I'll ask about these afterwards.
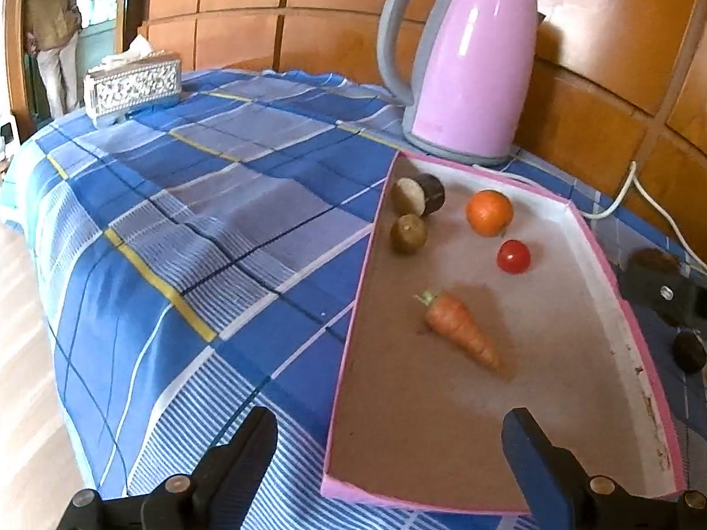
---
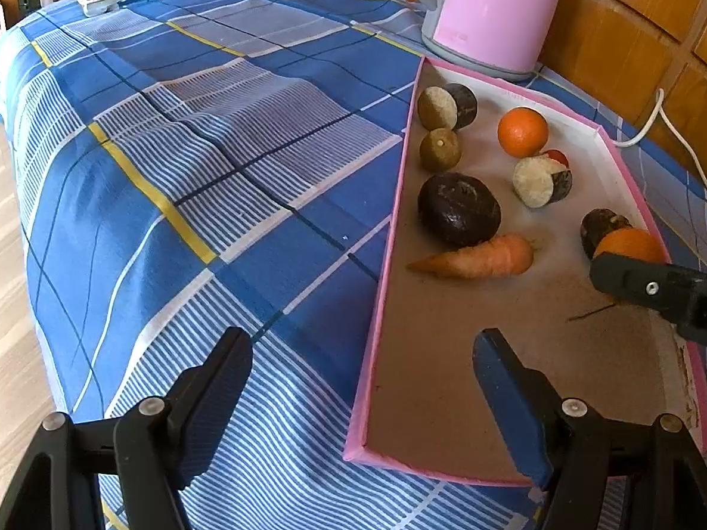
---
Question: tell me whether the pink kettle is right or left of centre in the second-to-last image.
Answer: Right

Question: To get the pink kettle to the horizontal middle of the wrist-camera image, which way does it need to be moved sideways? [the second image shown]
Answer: Left

